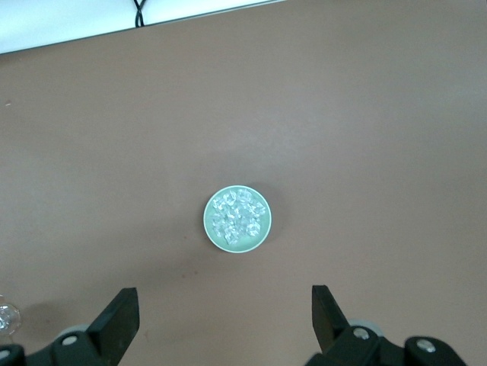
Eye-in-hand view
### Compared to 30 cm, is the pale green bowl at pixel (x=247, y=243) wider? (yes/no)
no

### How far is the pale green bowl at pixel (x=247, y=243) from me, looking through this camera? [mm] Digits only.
600

